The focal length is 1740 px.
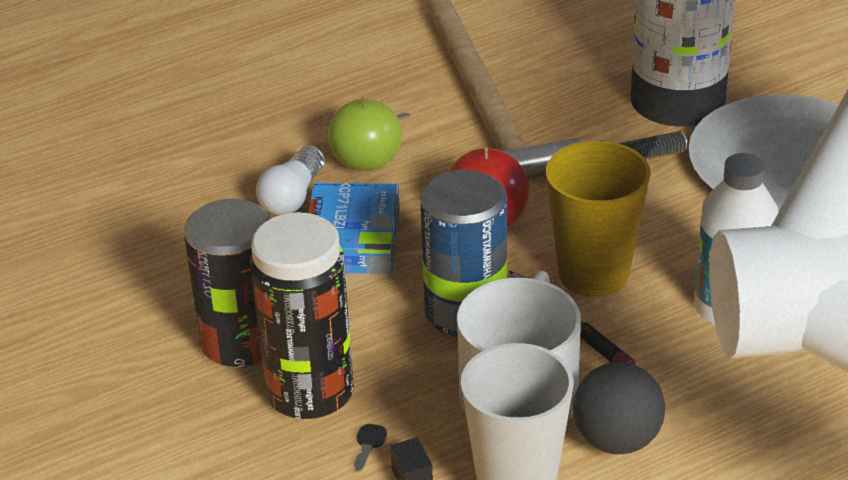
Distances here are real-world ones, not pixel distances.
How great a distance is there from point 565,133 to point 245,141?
29.2 centimetres

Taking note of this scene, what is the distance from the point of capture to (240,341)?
1334mm

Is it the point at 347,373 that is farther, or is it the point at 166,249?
the point at 166,249

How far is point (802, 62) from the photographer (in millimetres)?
1666

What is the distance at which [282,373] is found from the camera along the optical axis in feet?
4.19

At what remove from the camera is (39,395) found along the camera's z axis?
1.34 m

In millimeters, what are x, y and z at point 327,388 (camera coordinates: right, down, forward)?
(-71, 110, 1288)

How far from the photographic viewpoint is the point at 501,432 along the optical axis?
1.16 m

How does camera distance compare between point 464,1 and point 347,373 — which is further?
point 464,1

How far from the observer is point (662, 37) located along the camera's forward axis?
153.8 centimetres

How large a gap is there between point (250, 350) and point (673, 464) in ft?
1.09

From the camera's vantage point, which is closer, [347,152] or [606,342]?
[606,342]

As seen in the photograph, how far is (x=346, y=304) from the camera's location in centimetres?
126.9

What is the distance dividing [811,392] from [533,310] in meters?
0.22

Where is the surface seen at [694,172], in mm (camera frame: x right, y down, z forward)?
(238, -59, 1536)

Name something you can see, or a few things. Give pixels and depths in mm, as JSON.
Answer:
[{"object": "bulb", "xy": [289, 181], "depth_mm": 1479}, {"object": "box", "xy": [361, 222], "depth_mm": 1450}]

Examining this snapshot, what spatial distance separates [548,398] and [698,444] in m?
0.14

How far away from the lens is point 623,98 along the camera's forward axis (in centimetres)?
162.8
